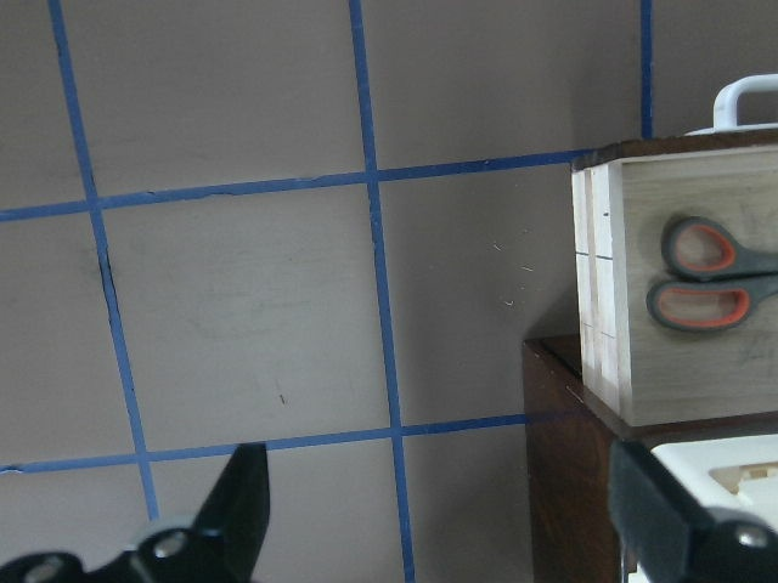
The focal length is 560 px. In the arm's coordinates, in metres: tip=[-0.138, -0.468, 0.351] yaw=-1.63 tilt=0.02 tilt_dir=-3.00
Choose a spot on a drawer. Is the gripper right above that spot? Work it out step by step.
Drawer: at (602, 279)
Where the gripper would land: (404, 308)
Offset right in the image ~ 0.130 m
Offset up in the image ~ 0.039 m
Image right, in the arm's axes = (cos(yaw), sin(yaw)) = (cos(-1.63), sin(-1.63)) = (-0.059, -0.998)
Image up, in the arm's axes = (-sin(yaw), cos(yaw)) = (0.998, -0.059)
Move = offset right * image right + offset up * image up = 0.130 * (-0.059, -0.998) + 0.039 * (0.998, -0.059) = (0.031, -0.132) m
New position = tip + move = (-0.138, -0.468) + (0.031, -0.132) = (-0.107, -0.600) m
Length of the move = sqrt(0.031**2 + (-0.132)**2) = 0.136 m
Lined up (within 0.02 m)? 0.136 >= 0.02, so no
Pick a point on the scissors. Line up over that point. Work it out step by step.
Scissors: at (706, 275)
Where the gripper would land: (404, 308)
Offset right in the image ~ 0.191 m
Offset up in the image ~ 0.043 m
Image right, in the arm's axes = (cos(yaw), sin(yaw)) = (cos(-1.63), sin(-1.63)) = (-0.059, -0.998)
Image up, in the arm's axes = (-sin(yaw), cos(yaw)) = (0.998, -0.059)
Move = offset right * image right + offset up * image up = 0.191 * (-0.059, -0.998) + 0.043 * (0.998, -0.059) = (0.032, -0.193) m
New position = tip + move = (-0.138, -0.468) + (0.032, -0.193) = (-0.106, -0.661) m
Length of the move = sqrt(0.032**2 + (-0.193)**2) = 0.196 m
Lined up before moving (within 0.02 m)? 0.196 >= 0.02, so no
